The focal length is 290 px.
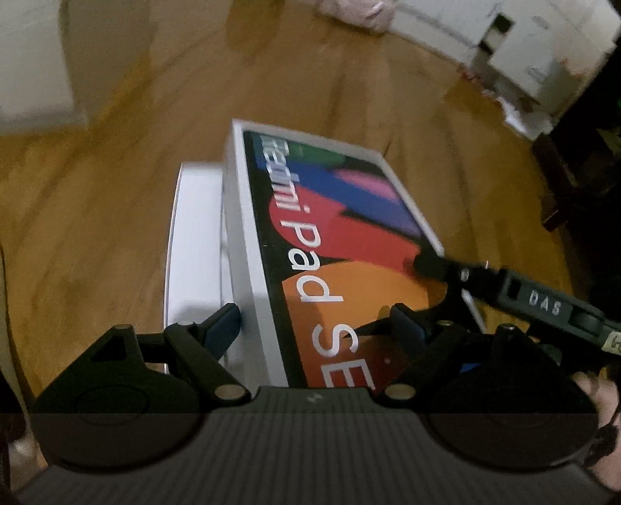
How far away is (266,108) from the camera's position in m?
0.406

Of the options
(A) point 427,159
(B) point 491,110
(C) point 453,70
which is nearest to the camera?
(A) point 427,159

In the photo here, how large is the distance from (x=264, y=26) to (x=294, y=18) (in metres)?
0.161

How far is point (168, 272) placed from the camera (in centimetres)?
22.1

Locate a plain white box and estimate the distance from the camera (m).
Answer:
(193, 241), 0.240 m

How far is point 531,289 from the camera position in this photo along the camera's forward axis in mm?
118

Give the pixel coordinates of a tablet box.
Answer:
(330,248)

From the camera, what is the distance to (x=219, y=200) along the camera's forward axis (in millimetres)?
268

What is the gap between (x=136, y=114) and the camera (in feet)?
1.097

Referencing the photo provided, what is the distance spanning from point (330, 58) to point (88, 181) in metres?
0.563

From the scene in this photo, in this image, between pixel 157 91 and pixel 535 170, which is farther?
pixel 535 170

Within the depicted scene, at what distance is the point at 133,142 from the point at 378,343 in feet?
1.197

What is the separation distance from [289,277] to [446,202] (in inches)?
14.02

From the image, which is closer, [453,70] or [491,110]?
[491,110]

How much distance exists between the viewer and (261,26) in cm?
59.9

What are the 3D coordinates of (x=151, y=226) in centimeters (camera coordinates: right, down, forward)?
(-16.5, -1.7, 26.3)

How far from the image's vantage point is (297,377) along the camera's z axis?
0.373ft

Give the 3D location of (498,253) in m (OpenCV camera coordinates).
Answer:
(0.294, 0.017, 0.397)

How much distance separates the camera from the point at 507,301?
0.405ft
